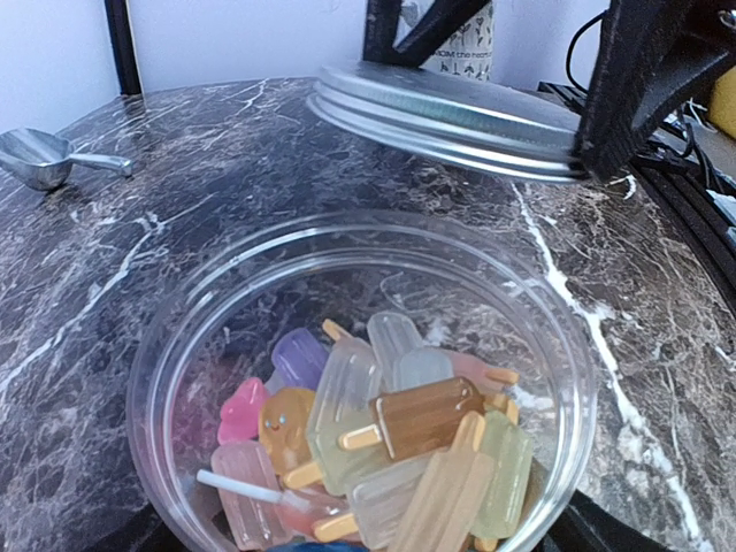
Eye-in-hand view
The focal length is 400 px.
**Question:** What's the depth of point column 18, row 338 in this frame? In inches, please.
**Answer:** Roughly 5.7 inches.

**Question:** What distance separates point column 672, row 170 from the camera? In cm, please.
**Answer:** Looks like 27.4 centimeters.

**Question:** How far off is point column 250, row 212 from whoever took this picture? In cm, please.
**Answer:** The camera is 22.2 centimeters from point column 250, row 212.

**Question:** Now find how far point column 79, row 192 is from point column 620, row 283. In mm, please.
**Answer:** My estimate is 379 millimeters.

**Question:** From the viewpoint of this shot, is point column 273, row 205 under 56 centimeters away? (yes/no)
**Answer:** Yes.

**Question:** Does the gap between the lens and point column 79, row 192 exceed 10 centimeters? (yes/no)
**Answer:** Yes.

